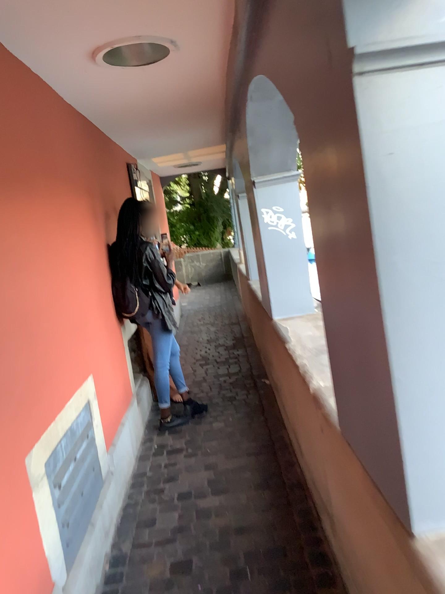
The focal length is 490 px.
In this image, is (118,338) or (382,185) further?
(118,338)

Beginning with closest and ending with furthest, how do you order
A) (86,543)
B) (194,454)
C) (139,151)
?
(86,543)
(194,454)
(139,151)

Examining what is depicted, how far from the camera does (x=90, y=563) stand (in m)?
2.03

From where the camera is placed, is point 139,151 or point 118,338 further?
point 139,151

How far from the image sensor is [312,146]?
1262 millimetres

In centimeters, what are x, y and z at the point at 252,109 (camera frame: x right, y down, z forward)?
(17, -97, 263)

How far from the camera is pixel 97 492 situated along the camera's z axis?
227cm

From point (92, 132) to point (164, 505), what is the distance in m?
2.38

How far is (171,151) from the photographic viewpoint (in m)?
4.95

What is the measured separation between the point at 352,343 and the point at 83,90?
80.7 inches

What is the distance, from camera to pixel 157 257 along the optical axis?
3.42m

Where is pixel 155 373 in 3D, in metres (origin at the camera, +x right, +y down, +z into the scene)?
(-0.46, 0.58, 3.44)

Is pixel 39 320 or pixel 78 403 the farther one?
pixel 78 403

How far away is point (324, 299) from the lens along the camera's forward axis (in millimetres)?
1420

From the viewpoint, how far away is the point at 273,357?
3.48 m

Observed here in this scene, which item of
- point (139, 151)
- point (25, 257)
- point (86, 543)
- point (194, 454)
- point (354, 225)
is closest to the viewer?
point (354, 225)

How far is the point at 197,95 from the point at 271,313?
58.8 inches

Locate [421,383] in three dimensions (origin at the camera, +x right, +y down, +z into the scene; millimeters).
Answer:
(398, 183, 979)

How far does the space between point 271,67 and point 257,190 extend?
1.51 metres

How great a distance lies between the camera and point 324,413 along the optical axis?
1880 mm

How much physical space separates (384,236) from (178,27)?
153 cm

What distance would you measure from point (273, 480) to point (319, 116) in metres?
2.11

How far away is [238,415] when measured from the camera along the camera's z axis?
3.64 metres
